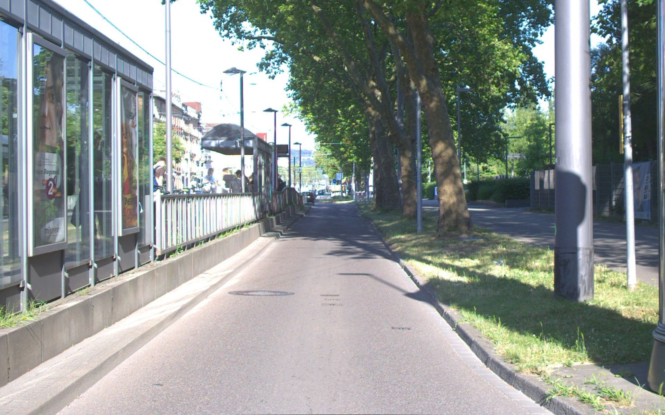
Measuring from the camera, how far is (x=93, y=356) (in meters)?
10.2

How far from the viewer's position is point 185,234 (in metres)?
18.5

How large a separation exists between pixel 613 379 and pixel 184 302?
708 centimetres

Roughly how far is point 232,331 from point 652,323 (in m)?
4.61

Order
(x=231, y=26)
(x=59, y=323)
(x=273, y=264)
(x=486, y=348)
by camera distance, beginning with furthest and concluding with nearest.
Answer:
(x=231, y=26)
(x=273, y=264)
(x=486, y=348)
(x=59, y=323)

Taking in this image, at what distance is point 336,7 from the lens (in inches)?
1847

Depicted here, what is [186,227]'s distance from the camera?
18601 millimetres

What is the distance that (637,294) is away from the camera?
15.9 metres

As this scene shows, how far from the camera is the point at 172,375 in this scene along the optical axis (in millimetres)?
9933

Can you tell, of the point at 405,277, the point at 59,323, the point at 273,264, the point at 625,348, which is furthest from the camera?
the point at 273,264

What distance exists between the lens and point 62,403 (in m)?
8.15

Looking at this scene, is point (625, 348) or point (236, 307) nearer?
point (625, 348)

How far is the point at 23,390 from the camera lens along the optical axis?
8.39 meters

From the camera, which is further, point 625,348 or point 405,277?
point 405,277

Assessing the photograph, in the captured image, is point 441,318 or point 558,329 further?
point 441,318

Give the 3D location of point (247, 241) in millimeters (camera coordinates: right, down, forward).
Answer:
(-1965, 913, 28242)

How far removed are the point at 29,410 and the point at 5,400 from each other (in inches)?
17.1

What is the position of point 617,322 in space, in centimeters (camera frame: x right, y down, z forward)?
(320, 132, 1323)

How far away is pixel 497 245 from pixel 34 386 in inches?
827

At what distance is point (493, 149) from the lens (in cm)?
7750

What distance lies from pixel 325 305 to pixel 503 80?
40.0 meters

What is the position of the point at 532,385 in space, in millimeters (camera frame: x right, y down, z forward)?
(1630, 1462, 9584)

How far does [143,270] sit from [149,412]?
7007 mm
